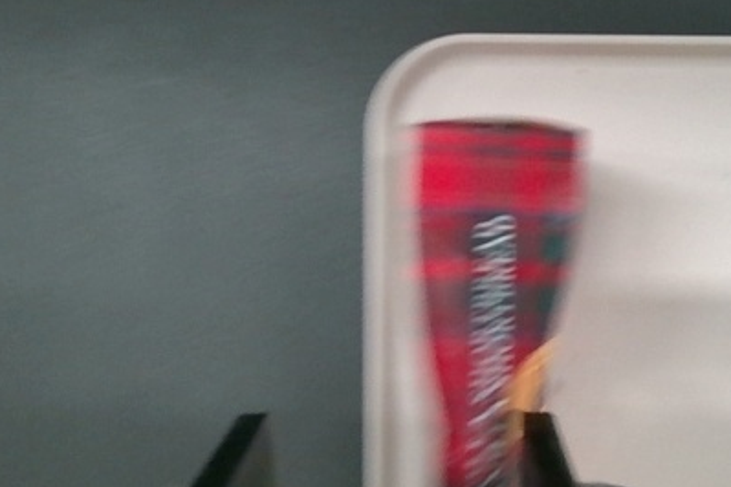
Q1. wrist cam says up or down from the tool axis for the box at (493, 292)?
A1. The gripper should go up.

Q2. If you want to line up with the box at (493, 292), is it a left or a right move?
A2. I'm going with right.

